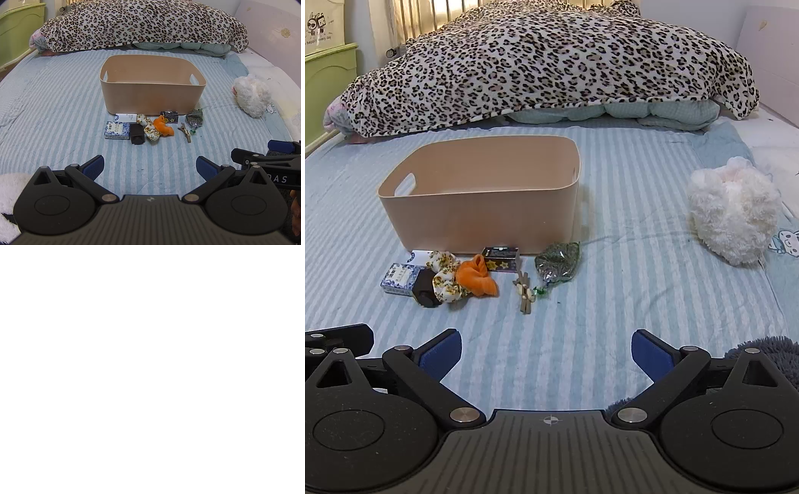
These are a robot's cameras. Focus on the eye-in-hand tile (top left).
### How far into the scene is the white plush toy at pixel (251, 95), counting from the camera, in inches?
16 in

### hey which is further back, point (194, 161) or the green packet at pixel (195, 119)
the green packet at pixel (195, 119)

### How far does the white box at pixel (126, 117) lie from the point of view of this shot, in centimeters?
38 cm

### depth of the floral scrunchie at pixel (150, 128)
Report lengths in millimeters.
328 mm

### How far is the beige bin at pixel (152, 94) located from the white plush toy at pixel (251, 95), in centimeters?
36 cm

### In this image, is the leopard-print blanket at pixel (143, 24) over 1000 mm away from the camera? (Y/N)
N

